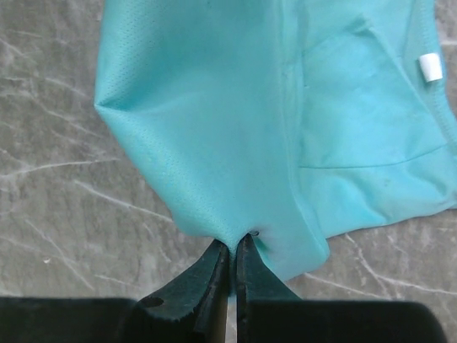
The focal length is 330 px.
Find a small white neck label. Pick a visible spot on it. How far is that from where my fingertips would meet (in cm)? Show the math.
Where the fingertips would meet: at (234, 241), depth ≈ 14.9 cm
Small white neck label: at (429, 61), depth ≈ 30.3 cm
Forward = object depth - fingertip depth = 30.3 - 14.9 = 15.4 cm
Right of the fingertips ≈ 17.5 cm
Down from the fingertips ≈ -14.7 cm
Distance = sqrt(forward^2 + right^2 + down^2) = sqrt(15.4^2 + 17.5^2 + (-14.7)^2) = 27.6 cm
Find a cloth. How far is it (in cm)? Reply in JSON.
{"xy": [302, 155], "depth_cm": 31.2}
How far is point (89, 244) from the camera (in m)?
0.320
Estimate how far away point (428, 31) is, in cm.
30.9
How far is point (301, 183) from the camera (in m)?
0.310
